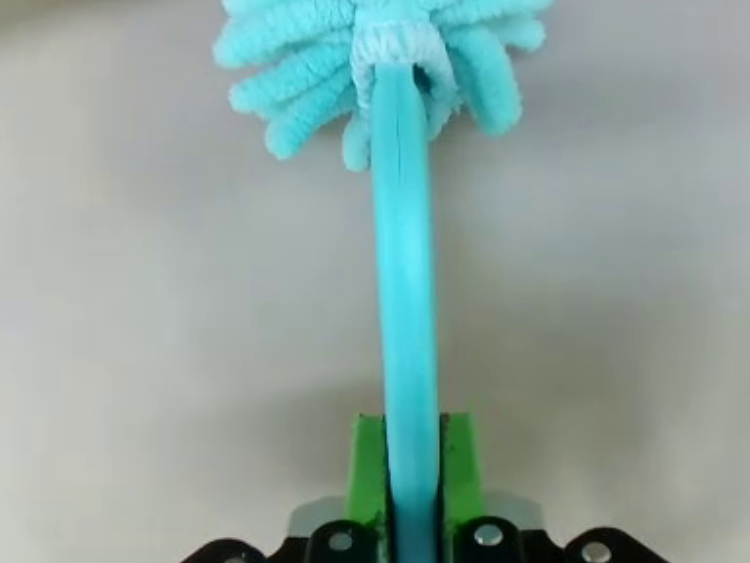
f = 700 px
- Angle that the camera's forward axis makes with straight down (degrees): 14
